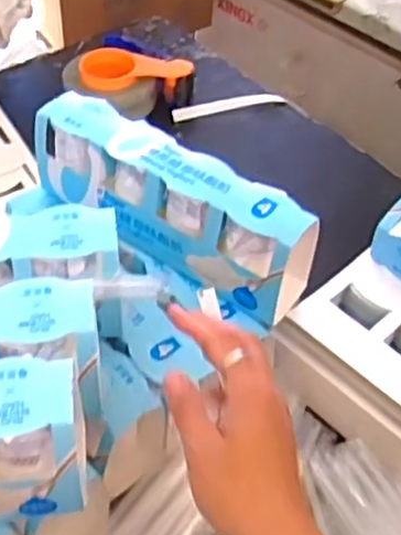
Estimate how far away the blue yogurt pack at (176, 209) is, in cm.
63.7
